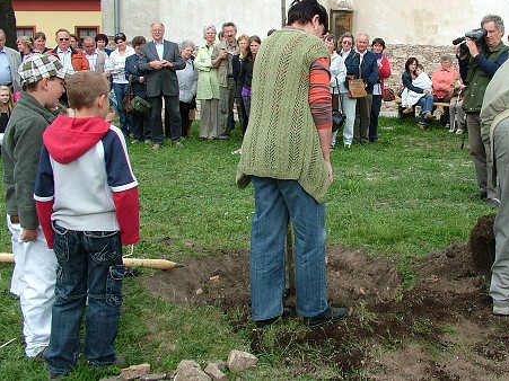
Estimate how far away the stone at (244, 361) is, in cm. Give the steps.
Edges: (226, 361), (257, 361)
Real span ≈ 17.0 cm
Apparent span = 257 - 226 = 31 px
Focal length ≈ 800 px
Distance from the camera = focal length · real span / apparent span = 800 · 17.0 / 31 = 438.7 cm
